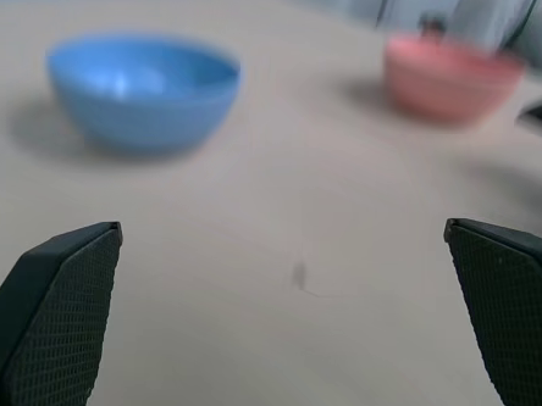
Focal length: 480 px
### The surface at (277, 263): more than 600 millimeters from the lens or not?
No

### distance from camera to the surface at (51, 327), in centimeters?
Depth: 6.6 centimeters.

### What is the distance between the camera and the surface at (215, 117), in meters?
The camera is 0.321 meters from the surface at (215, 117).

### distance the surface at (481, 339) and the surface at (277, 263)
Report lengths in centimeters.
Just about 16.5 centimeters.

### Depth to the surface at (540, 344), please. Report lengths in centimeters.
It's about 7.5 centimeters away.

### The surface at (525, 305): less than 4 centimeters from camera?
No

